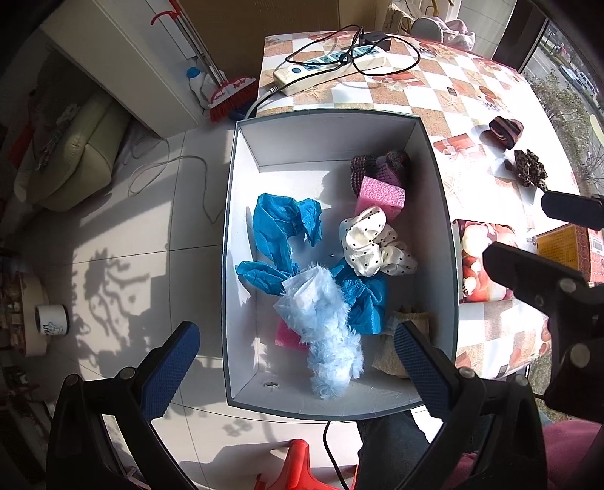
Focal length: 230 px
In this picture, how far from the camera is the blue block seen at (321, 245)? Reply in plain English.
There isn't a blue block in this view.
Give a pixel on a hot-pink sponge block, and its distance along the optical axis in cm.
(286, 334), 24.2 cm
